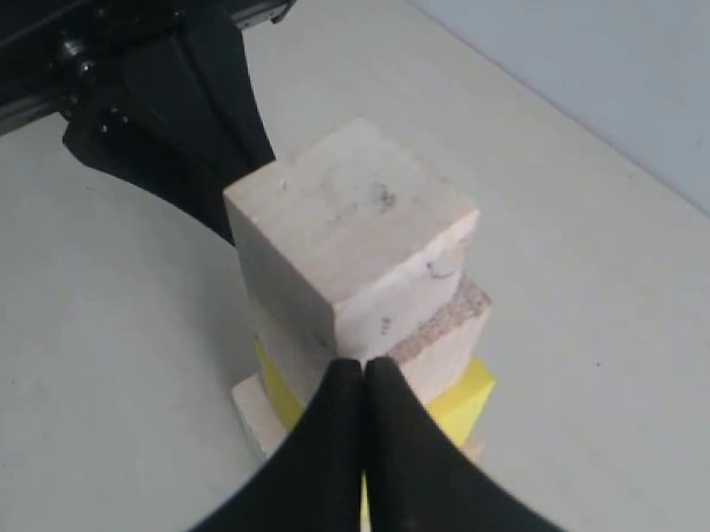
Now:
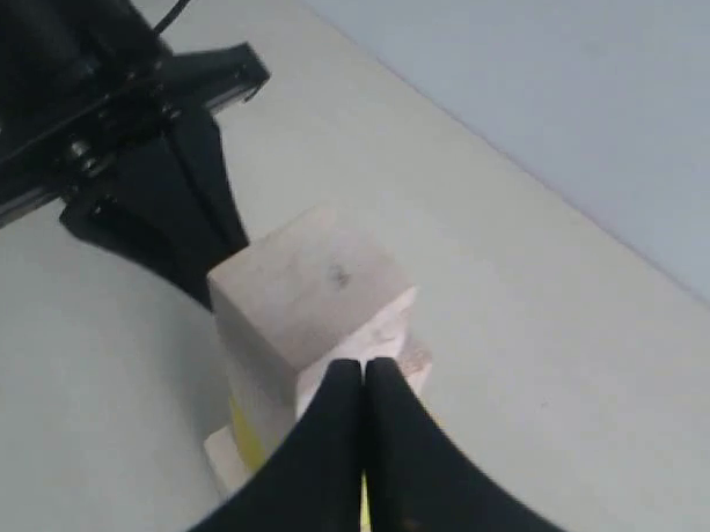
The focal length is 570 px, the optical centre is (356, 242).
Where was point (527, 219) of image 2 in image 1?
[580, 166]
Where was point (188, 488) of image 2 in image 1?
[216, 438]
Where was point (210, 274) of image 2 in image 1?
[226, 192]
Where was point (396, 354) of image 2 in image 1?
[449, 297]
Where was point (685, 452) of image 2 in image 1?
out of view
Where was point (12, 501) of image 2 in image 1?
[38, 446]
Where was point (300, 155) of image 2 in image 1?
[335, 98]
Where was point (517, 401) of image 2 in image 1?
[565, 360]
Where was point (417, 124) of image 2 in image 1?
[461, 65]
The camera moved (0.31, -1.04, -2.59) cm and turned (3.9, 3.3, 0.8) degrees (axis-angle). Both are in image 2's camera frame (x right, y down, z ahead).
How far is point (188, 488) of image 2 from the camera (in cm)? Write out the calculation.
In image 1: (216, 438)
Lens distortion: small
With the camera's turn undone = (216, 438) rotated by (-3.9, -3.3, -0.8) degrees = (180, 488)
Parallax in x = 180 − 188 = -8 px, too small to triangulate
Depth by eye ≈ 34.1 cm
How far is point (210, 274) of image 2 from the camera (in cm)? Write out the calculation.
In image 1: (226, 192)
Lens distortion: small
With the camera's turn undone = (226, 192) rotated by (-3.9, -3.3, -0.8) degrees = (191, 233)
Parallax in y = 233 − 274 = -41 px
Pixels from centre = 233 − 242 = -9 px
Depth = (focal length × move down − pixels from centre × move ahead) / parallax = (570 × (-1.04) − (-9) × (-2.59)) / (-41) = (-592.8 − 23.31) / (-41) = -616.11 / (-41) = 15.0 cm
